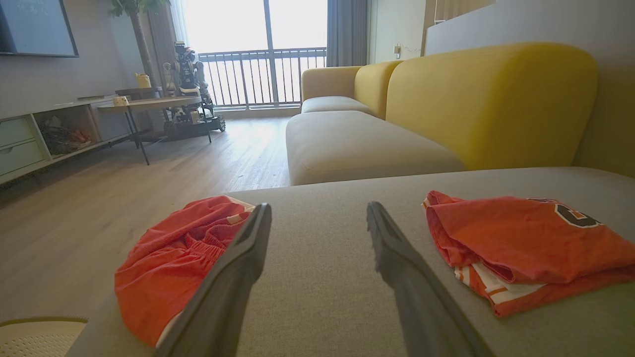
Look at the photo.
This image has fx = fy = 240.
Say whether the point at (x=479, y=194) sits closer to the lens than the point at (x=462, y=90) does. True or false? true
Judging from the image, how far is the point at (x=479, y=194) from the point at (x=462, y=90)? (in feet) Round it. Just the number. 2
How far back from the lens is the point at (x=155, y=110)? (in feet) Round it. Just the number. 9
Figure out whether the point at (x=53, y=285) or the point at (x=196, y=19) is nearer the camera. point at (x=53, y=285)
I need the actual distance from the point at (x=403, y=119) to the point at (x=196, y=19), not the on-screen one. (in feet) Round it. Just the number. 12
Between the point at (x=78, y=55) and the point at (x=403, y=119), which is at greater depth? point at (x=78, y=55)
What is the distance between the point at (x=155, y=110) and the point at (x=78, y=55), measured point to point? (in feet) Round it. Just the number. 3
